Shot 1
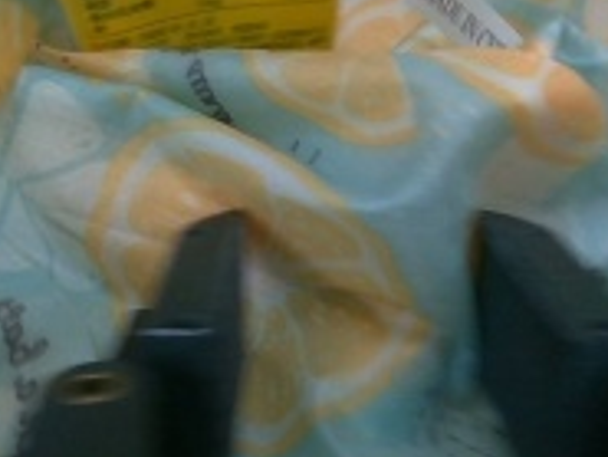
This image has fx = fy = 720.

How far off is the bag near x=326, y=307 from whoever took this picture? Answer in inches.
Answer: around 3.9 inches
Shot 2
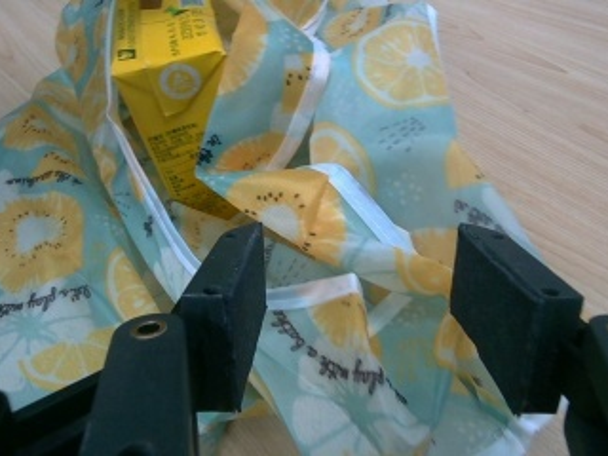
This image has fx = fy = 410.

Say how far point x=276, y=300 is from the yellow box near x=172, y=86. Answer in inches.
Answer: around 3.7 inches
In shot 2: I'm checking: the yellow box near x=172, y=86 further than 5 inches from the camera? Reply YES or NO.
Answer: YES
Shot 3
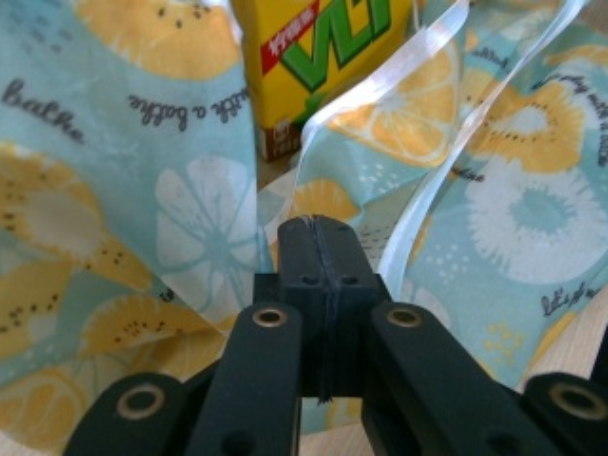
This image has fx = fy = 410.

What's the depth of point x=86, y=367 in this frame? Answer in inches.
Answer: around 4.2 inches
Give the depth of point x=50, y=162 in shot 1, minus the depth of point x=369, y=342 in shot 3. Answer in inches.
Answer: 1.3 inches
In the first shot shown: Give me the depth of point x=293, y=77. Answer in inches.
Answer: around 4.6 inches
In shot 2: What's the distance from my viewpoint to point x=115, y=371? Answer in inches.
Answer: around 2.3 inches
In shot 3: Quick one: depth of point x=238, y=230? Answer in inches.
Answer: around 3.7 inches
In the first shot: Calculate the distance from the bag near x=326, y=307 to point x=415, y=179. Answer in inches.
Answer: around 0.8 inches
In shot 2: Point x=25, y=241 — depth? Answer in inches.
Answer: around 8.1 inches
